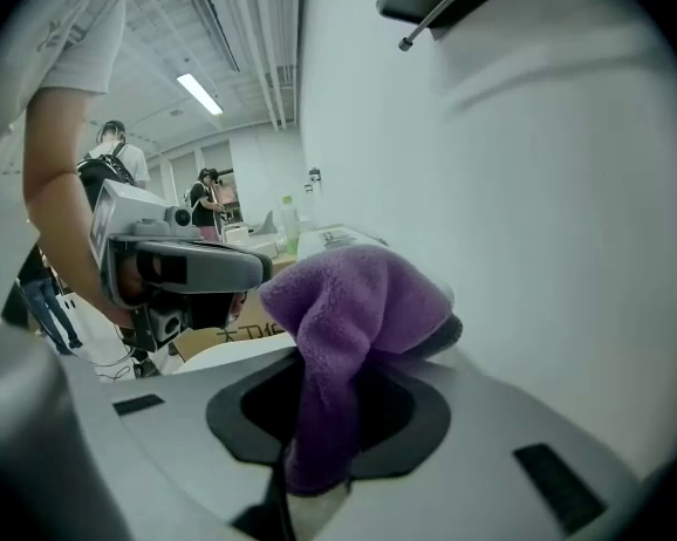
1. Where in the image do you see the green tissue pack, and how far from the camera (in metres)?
I'd need a view that shows the green tissue pack, and this one doesn't.
2. How far away does the purple cloth sit from the point where this was shot? Reply in plain English.
The purple cloth sits 0.086 meters from the camera.
